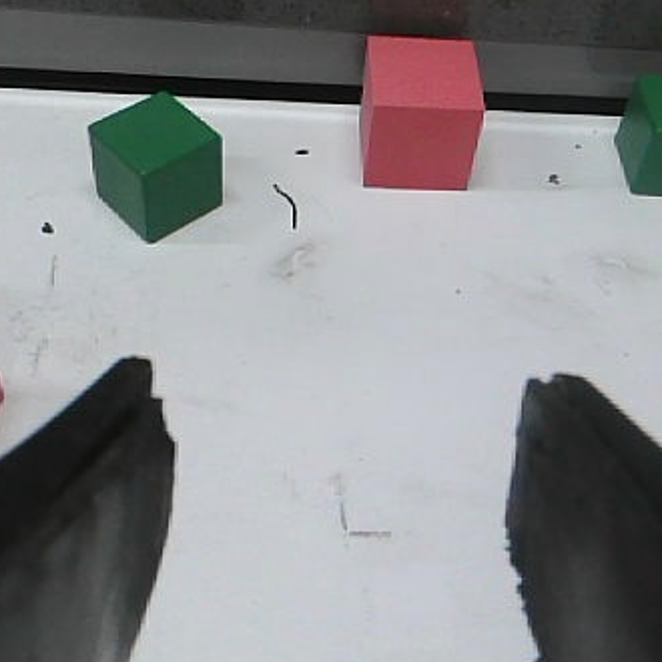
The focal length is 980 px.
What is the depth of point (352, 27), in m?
0.56
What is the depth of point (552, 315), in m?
0.49
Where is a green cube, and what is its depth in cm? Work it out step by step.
Location: (155, 155)
Edge pixels: (129, 107), (188, 223)
Apparent size = sqrt((188 - 129)^2 + (223 - 107)^2) = 130 px
Physical size ≈ 6.6 cm
Distance = focal length * physical size / apparent size = 980 * 6.6 / 130 = 49.8 cm
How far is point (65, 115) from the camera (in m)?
0.56
